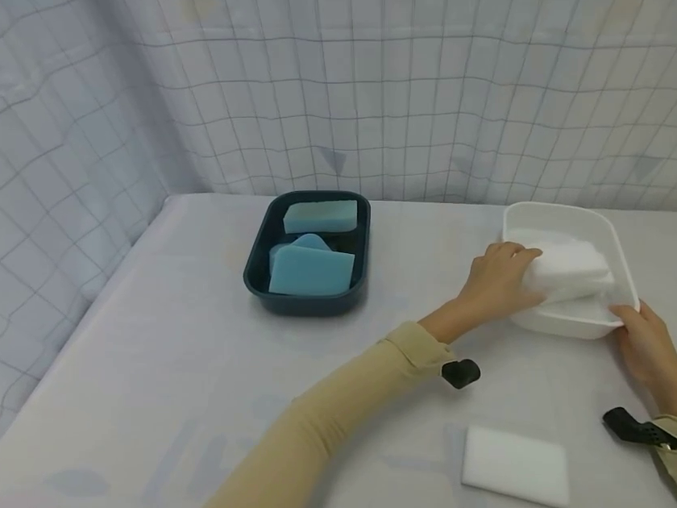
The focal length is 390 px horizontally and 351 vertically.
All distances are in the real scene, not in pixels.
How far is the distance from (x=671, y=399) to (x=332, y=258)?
0.417 m

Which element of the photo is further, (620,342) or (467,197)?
(467,197)

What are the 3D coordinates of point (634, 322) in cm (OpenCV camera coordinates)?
(34.2, 8.9, 41.7)

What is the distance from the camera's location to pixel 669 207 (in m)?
0.676

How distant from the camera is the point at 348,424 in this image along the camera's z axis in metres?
0.335

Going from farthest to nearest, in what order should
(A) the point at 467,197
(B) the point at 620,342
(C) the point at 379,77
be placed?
(A) the point at 467,197
(C) the point at 379,77
(B) the point at 620,342

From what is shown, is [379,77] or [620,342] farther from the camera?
[379,77]

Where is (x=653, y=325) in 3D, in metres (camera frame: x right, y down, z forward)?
(0.369, 0.094, 0.419)

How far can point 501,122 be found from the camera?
2.026ft

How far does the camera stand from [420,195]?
2.503 feet

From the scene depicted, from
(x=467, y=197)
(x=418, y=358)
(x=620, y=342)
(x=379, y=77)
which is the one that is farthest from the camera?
(x=467, y=197)

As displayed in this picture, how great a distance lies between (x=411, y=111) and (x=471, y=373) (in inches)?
18.33

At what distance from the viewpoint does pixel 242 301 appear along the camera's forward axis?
0.577 m

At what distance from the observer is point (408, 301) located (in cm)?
55.1

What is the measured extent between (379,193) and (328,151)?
0.454 feet

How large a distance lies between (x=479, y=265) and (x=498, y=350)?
0.424ft

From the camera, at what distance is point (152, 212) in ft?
2.332

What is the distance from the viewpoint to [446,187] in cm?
75.9

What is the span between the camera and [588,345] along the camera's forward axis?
1.559 ft

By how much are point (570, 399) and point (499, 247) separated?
0.692 ft

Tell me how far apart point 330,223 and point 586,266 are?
0.350 m

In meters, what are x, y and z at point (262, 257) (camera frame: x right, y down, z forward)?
(-0.103, 0.005, 0.545)

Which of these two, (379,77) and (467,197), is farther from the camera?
(467,197)
